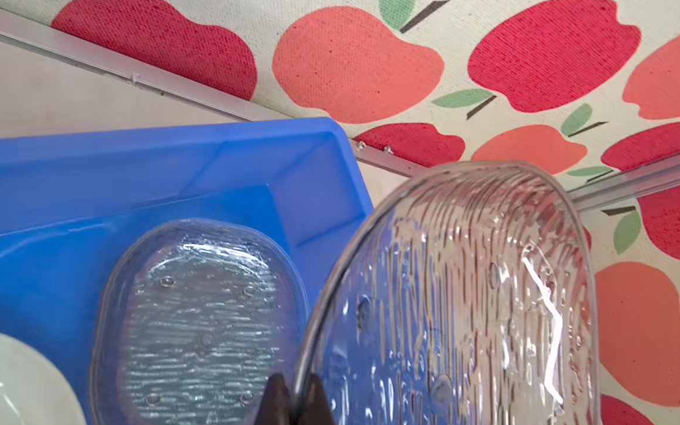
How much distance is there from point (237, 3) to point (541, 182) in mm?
260

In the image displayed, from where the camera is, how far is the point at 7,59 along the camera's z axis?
0.240 metres

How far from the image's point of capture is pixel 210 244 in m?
0.277

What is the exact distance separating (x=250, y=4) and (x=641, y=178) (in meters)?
0.668

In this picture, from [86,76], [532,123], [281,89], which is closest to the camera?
[86,76]

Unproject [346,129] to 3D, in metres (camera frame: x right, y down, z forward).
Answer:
(0.005, -0.097, 0.483)

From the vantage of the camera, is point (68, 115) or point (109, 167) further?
point (68, 115)

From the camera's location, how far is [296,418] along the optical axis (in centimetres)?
8.2

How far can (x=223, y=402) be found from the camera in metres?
0.266

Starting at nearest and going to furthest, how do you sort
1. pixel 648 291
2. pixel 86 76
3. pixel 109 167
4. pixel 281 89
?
pixel 109 167
pixel 86 76
pixel 281 89
pixel 648 291

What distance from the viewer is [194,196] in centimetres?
29.3

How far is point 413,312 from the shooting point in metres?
0.137

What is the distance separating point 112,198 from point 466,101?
39.3 cm

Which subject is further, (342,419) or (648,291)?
(648,291)

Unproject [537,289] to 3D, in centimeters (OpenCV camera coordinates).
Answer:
(7.3, 2.6, 16.4)

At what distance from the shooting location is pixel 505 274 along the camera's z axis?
0.157 m

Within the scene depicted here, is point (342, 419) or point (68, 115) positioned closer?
point (342, 419)

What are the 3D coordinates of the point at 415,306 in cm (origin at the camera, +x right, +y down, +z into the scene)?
(2.3, 2.8, 13.7)

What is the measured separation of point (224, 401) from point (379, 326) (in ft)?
0.603

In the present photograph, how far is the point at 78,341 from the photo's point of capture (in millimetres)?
228

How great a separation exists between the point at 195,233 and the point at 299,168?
3.92 inches

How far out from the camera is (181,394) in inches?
9.83

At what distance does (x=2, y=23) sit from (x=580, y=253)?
1.262 feet
